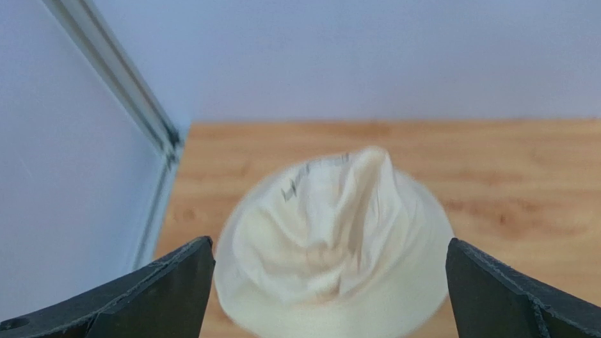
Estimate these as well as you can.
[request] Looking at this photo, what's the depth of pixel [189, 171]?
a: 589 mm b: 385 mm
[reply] a
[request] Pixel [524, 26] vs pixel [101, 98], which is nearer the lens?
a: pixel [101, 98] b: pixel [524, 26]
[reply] b
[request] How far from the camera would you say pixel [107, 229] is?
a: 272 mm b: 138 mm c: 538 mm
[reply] c
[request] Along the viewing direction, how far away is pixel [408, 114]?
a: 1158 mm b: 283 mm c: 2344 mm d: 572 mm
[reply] d
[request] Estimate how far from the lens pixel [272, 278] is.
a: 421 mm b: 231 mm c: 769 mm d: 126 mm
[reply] a
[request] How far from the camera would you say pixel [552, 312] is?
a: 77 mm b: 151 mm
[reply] a
